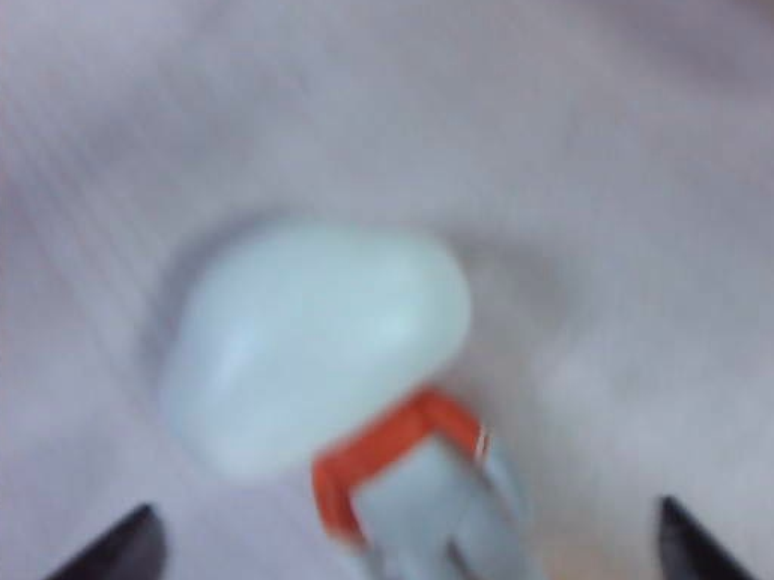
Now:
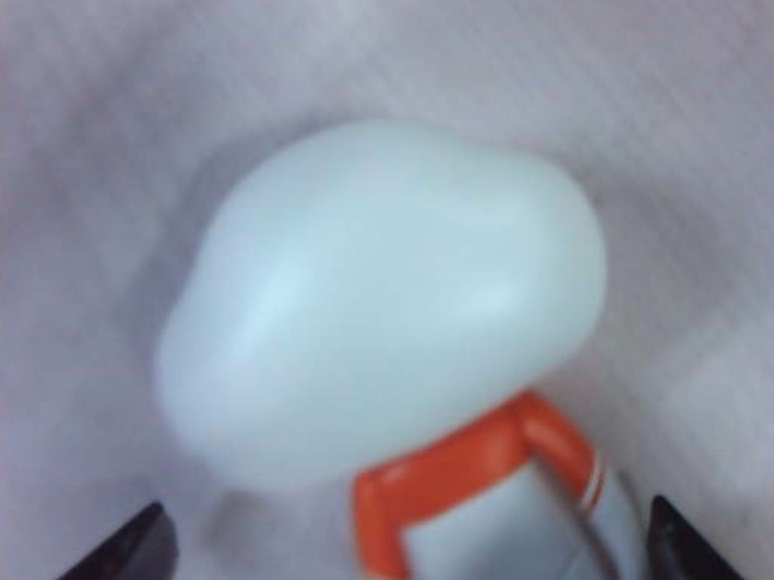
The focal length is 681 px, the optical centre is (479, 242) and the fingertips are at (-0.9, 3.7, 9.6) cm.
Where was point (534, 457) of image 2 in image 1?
[435, 431]
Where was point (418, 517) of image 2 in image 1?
[359, 479]
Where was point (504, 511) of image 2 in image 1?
[417, 470]
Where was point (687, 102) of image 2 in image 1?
[531, 183]
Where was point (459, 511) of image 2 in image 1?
[385, 473]
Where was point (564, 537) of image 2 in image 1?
[460, 483]
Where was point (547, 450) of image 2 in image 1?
[444, 425]
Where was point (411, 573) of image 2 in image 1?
[356, 521]
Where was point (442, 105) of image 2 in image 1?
[353, 196]
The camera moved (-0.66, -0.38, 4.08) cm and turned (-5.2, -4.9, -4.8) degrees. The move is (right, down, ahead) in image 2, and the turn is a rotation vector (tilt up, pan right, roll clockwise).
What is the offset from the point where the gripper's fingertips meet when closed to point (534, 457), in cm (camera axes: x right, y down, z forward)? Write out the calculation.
In image 1: (435, 431)
Lens distortion: small
With the camera's turn undone = (435, 431) rotated by (5.2, 4.9, 4.8) degrees = (481, 364)
Shift in y = 364 - 457 = -93 px
Pixels from centre = 364 - 242 = 122 px
Depth = (focal length * move down - pixels from centre * move ahead) / shift = (681 * (-0.38) - 122 * 4.08) / (-93) = (-258.78 - 497.76) / (-93) = -756.54 / (-93) = 8.1 cm
Right of the camera = (x - centre x) * depth / focal length = (534 - 479) * 8.1 / 681 = 0.7 cm
Down from the camera = (y - centre y) * depth / focal length = (457 - 242) * 8.1 / 681 = 2.6 cm
From the fingertips = (right, down, depth) - fingertips = (0.7, 2.6, 8.1) - (-0.9, 3.7, 9.6) = (1.6, -1.1, -1.5) cm
Would the fingertips close on that exact spot? maybe
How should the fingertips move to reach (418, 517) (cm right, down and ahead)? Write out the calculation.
In image 1: (359, 479)
Lens distortion: small
With the camera's turn undone = (359, 479) rotated by (5.2, 4.9, 4.8) degrees = (405, 401)
Shift in y = 401 - 517 = -116 px
Pixels from centre = 401 - 242 = 159 px
Depth = (focal length * move down - pixels from centre * move ahead) / shift = (681 * (-0.38) - 159 * 4.08) / (-116) = (-258.78 - 648.72) / (-116) = -907.5 / (-116) = 7.8 cm
Right of the camera = (x - centre x) * depth / focal length = (418 - 479) * 7.8 / 681 = -0.7 cm
Down from the camera = (y - centre y) * depth / focal length = (517 - 242) * 7.8 / 681 = 3.1 cm
From the fingertips = (right, down, depth) - fingertips = (-0.7, 3.1, 7.8) - (-0.9, 3.7, 9.6) = (0.2, -0.6, -1.8) cm
Would the fingertips close on that exact spot? maybe
